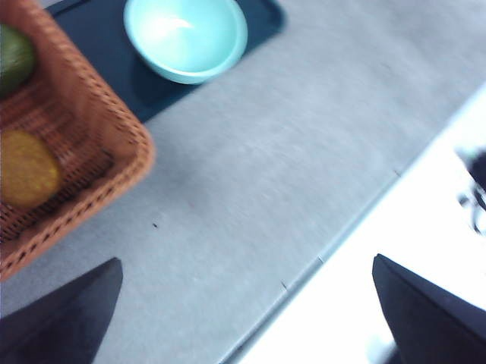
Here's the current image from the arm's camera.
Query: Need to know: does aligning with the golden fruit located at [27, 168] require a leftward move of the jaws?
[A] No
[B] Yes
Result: [B]
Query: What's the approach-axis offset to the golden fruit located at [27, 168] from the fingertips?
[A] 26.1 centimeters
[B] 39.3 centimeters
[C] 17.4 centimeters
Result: [C]
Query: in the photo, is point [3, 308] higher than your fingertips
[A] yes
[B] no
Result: [B]
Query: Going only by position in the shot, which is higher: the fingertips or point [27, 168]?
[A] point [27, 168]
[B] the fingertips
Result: [A]
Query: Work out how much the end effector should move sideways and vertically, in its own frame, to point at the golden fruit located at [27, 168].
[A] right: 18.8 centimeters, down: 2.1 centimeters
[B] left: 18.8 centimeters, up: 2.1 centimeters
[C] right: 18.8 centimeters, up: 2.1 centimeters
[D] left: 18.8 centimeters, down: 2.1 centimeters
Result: [D]
